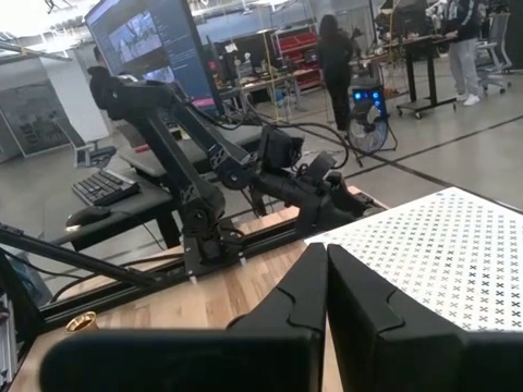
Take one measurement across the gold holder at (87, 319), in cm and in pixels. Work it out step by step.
Physical size: about 3.1 cm
Edges: (68, 324), (96, 320)
Apparent size = sqrt((96 - 68)^2 + (324 - 320)^2) = 28 px
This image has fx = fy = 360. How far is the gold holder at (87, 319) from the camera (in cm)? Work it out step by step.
Distance = focal length * physical size / apparent size = 360 * 3.1 / 28 = 39.9 cm
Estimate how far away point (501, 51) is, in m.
4.862
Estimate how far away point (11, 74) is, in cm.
456.5
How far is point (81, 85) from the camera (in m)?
4.792
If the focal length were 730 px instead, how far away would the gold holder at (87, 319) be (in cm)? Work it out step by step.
Distance = focal length * physical size / apparent size = 730 * 3.1 / 28 = 80.8 cm
